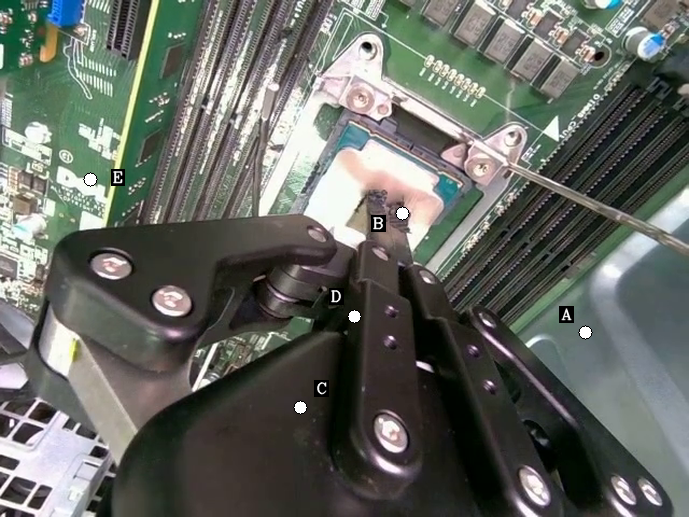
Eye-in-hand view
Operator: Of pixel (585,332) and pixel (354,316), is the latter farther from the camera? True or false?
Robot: false
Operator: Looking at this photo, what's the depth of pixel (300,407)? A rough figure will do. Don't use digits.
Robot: three inches
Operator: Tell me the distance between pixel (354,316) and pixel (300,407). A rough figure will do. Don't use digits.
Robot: one inch
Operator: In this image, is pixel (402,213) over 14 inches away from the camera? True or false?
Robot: false
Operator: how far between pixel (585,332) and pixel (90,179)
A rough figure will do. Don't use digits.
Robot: eight inches
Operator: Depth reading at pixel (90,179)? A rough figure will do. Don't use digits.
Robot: seven inches
